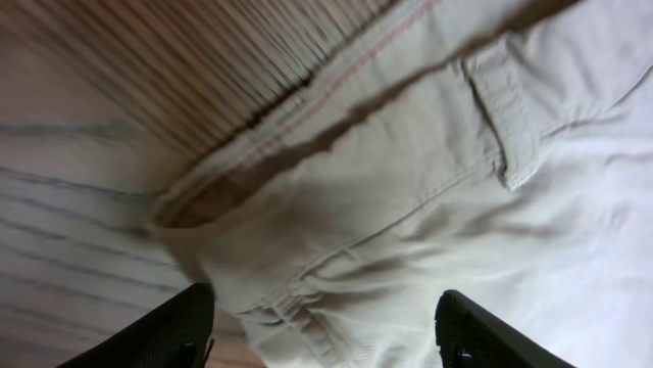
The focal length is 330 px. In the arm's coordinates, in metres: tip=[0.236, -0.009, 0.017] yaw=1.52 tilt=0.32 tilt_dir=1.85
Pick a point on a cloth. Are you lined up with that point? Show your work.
Cloth: at (470, 189)
Spot straight below the gripper: (310, 269)
Offset right in the picture ≈ 0.060 m
Offset up in the picture ≈ 0.023 m
Picture right, in the arm's axes = (cos(yaw), sin(yaw)) = (cos(1.52), sin(1.52)) = (0.051, 0.999)
Picture up, in the arm's axes = (-sin(yaw), cos(yaw)) = (-0.999, 0.051)
Move = offset right · picture right + offset up · picture up = 0.060 · (0.051, 0.999) + 0.023 · (-0.999, 0.051) = (-0.020, 0.061) m
New position = tip + move = (0.236, -0.009) + (-0.020, 0.061) = (0.216, 0.052) m
Length of the move = √((-0.020)² + 0.061²) = 0.064 m
Lined up (within 0.02 m)? 0.064 ≥ 0.02, so no
